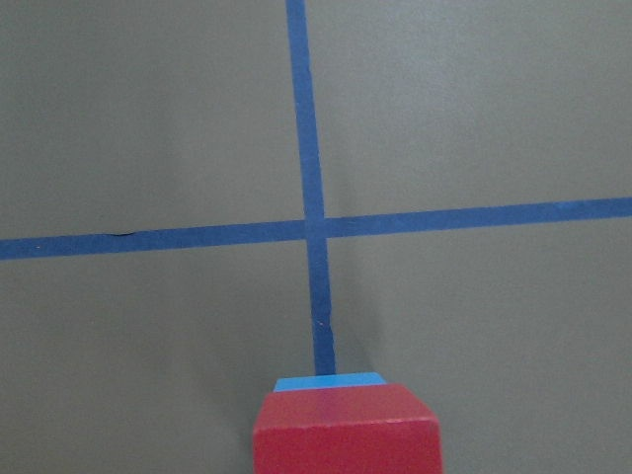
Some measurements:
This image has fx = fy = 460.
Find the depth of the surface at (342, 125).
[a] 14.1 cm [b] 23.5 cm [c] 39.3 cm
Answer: [b] 23.5 cm
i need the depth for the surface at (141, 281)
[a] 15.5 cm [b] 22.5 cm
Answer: [b] 22.5 cm
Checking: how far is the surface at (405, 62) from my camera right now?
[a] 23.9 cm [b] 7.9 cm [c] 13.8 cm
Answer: [a] 23.9 cm
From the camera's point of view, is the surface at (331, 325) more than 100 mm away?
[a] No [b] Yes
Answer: [b] Yes
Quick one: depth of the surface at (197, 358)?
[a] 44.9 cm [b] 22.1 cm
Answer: [b] 22.1 cm
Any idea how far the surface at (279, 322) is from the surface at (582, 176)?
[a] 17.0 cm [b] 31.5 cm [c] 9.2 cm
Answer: [a] 17.0 cm
